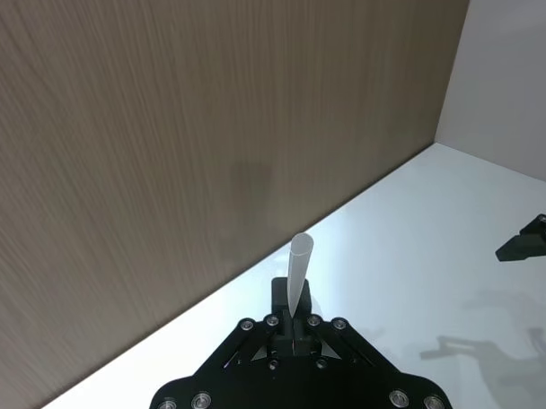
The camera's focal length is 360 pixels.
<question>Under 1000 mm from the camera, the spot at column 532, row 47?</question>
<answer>yes</answer>
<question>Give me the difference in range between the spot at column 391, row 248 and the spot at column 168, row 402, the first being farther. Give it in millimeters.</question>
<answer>around 440 mm</answer>
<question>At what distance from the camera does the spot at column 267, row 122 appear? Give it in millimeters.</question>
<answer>around 397 mm</answer>
